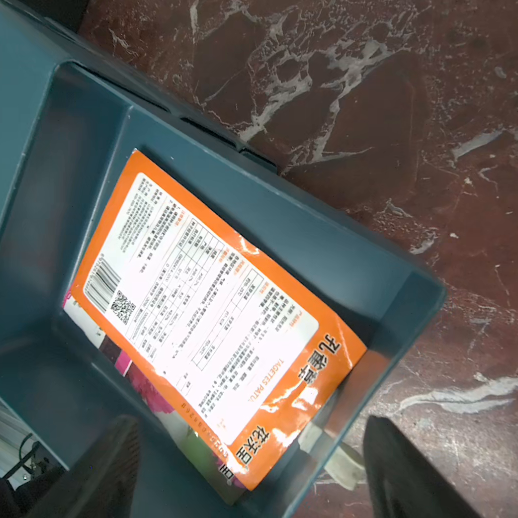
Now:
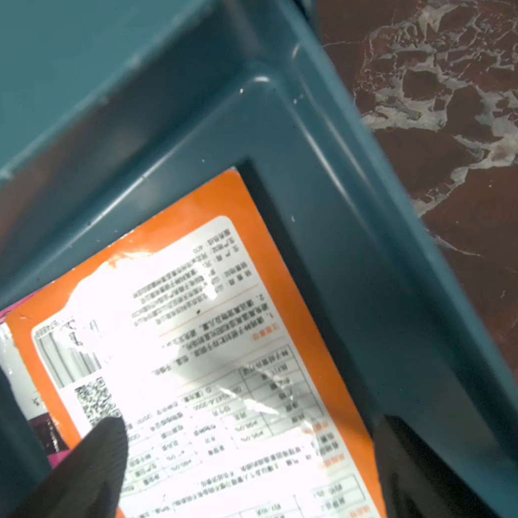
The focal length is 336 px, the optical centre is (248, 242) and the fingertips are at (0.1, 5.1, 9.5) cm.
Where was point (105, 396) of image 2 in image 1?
[124, 300]
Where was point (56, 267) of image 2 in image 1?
[84, 249]
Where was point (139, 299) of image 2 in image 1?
[121, 238]
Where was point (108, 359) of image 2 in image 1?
[119, 278]
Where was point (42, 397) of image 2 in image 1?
[100, 327]
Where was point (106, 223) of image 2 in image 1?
[98, 214]
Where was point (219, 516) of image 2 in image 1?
[203, 339]
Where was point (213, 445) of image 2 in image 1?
[183, 298]
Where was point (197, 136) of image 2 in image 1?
[119, 146]
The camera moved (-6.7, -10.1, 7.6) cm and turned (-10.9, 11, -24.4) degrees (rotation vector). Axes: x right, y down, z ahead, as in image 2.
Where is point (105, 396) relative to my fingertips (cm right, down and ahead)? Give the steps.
Match in image 1: (124, 300)
Lens distortion: small
Corrected for the turn = (124, 300) rotated by (10.9, -11, 24.4) degrees = (45, 163)
Disparity in y = 163 − 396 = -233 px
Pixels from centre = 163 − 242 = -79 px
Depth = (focal length × move down − pixels from centre × move ahead) / disparity = (336 × (-10.1) − (-79) × 7.6) / (-233) = (-3393.6 − (-600.4)) / (-233) = -2793.2 / (-233) = 12.0 cm
Right of the camera ≈ -5.1 cm
Down from the camera ≈ 5.1 cm
From the fingertips = (right, down, depth) − fingertips = (-5.1, 5.1, 12.0) − (0.1, 5.1, 9.5) = (-5.2, 0.0, 2.5) cm
If I closed now, would that point be between the fingertips? no
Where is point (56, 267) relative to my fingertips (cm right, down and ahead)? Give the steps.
Match in image 1: (84, 249)
Lens distortion: small
Corrected for the turn = (84, 249) rotated by (10.9, -11, 24.4) degrees = (17, 88)
Disparity in y = 88 − 267 = -179 px
Pixels from centre = 88 − 242 = -154 px
Depth = (focal length × move down − pixels from centre × move ahead) / disparity = (336 × (-10.1) − (-154) × 7.6) / (-179) = (-3393.6 − (-1170.4)) / (-179) = -2223.2 / (-179) = 12.4 cm
Right of the camera = (x − centre x) × depth / focal length = (56 − 248) × 12.4 / 336 = -7.1 cm
Down from the camera = (y − centre y) × depth / focal length = (267 − 242) × 12.4 / 336 = 0.9 cm
From the fingertips = (right, down, depth) − fingertips = (-7.1, 0.9, 12.4) − (0.1, 5.1, 9.5) = (-7.2, -4.2, 2.9) cm
If I closed now, would that point be between the fingertips? no
